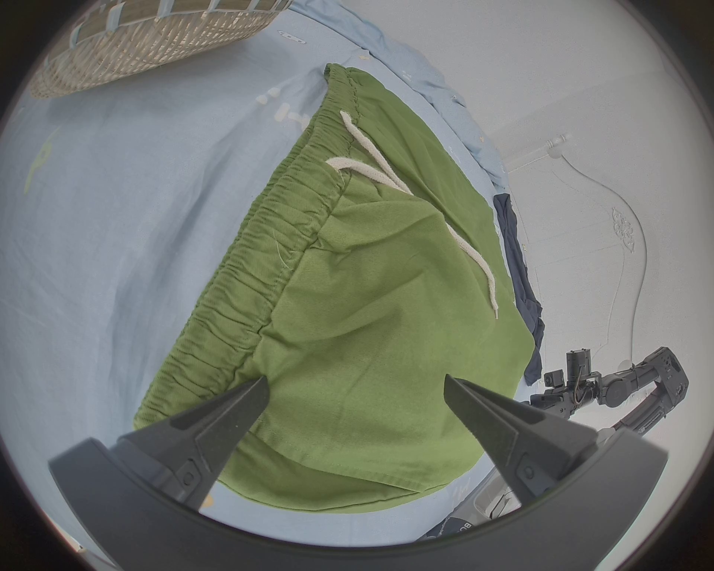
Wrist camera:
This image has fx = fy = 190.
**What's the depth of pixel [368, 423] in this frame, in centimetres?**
About 9.5 centimetres from the camera.

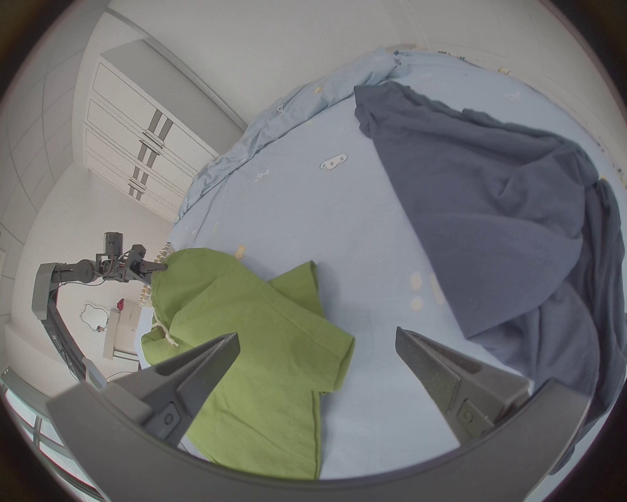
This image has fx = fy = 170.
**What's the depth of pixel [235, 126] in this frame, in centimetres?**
About 131.2 centimetres from the camera.

